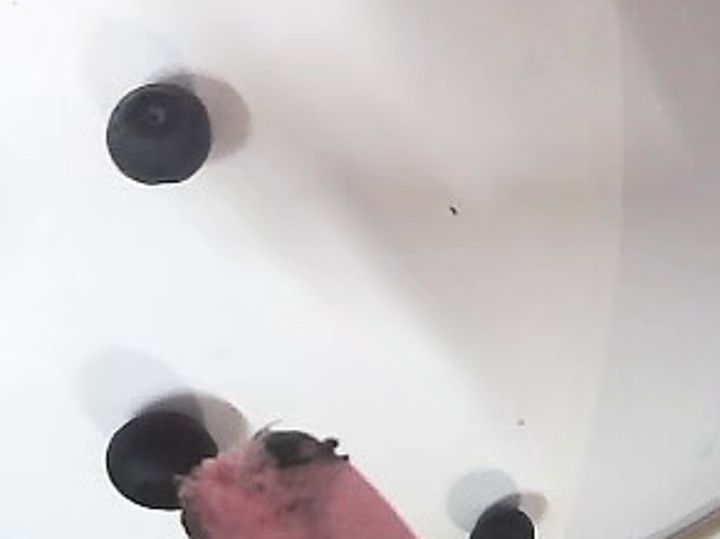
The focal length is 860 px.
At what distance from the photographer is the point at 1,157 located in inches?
5.14

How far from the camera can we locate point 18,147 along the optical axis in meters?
0.131

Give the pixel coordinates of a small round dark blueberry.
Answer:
(162, 458)

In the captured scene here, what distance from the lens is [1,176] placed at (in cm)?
13.1

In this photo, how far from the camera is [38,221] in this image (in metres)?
0.133

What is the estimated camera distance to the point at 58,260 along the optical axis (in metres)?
0.134
